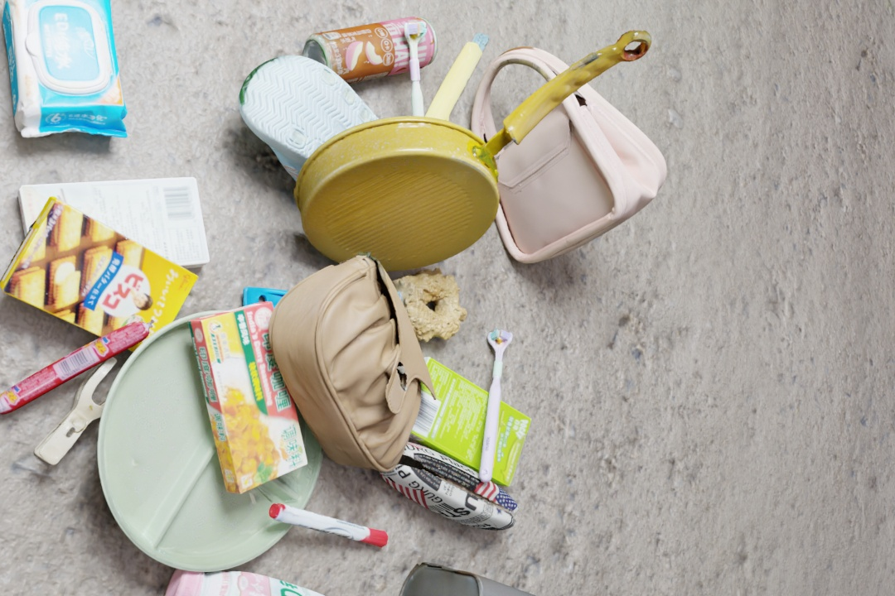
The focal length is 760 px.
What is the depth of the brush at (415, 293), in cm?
79.6
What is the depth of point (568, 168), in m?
0.81
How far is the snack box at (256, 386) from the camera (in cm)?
67.9
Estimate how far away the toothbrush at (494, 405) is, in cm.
82.8
